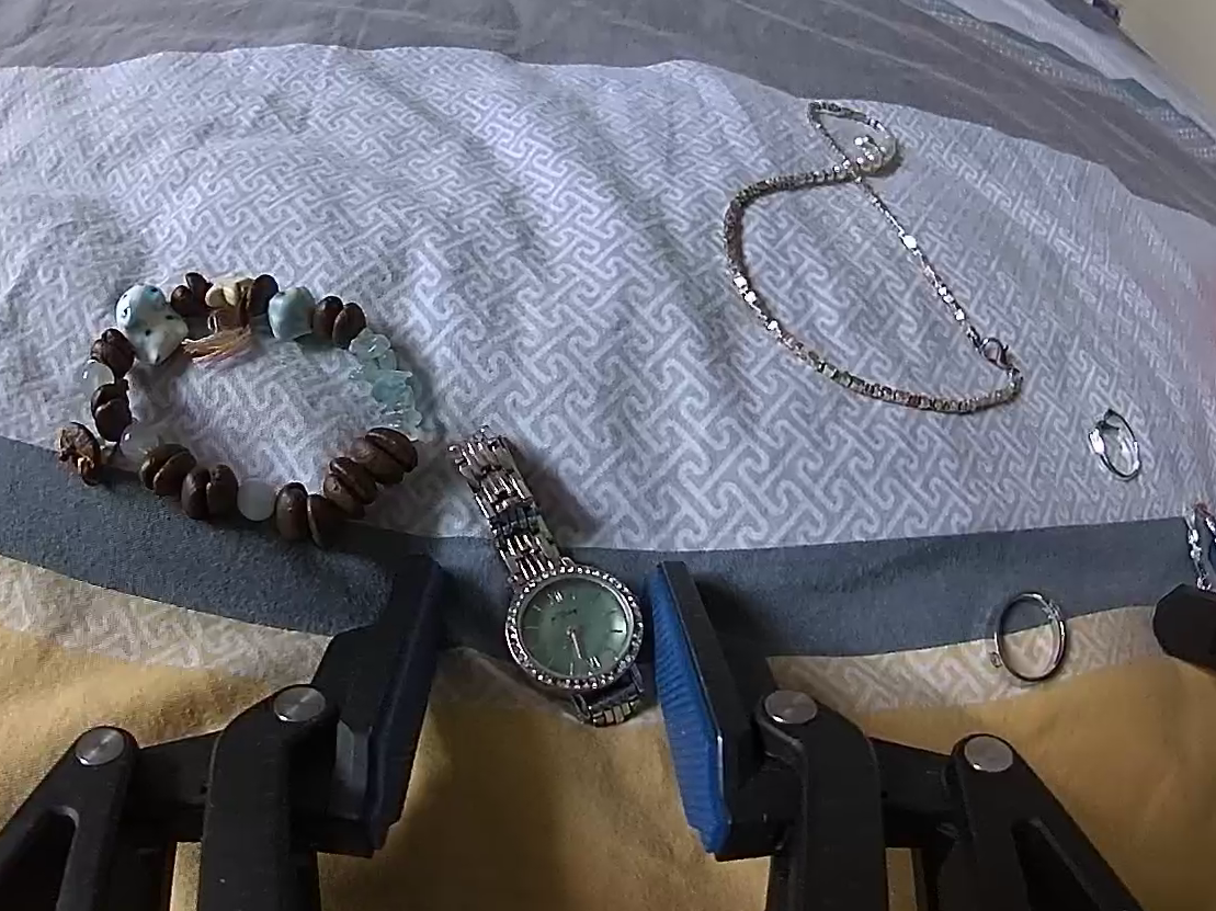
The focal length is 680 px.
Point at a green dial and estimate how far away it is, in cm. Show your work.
Location: (575, 625)
Opposite edges: (519, 627), (632, 627)
Apparent span = 632 − 519 = 113 px
Actual span ≈ 1.8 cm
Distance from the camera = focal length × actual span / apparent span = 680 × 1.8 / 113 = 10.8 cm
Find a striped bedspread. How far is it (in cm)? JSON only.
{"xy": [459, 56], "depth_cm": 21.9}
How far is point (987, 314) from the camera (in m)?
0.157
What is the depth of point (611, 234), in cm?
16.0
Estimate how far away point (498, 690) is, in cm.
9.9
